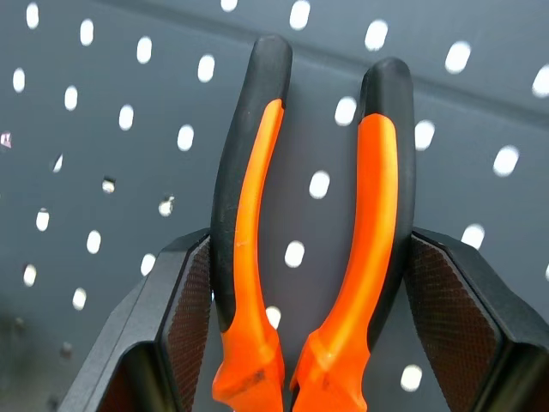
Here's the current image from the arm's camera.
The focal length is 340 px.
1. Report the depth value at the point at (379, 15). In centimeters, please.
Depth: 10.4 cm.
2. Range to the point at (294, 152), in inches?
The point at (294, 152) sits about 4.3 in away.
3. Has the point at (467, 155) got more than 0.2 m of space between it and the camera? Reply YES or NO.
NO
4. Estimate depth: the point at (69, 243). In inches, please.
Around 4.8 in.
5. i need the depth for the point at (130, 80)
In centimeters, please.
I'd estimate 11.8 cm.
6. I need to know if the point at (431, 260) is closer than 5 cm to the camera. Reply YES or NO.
NO
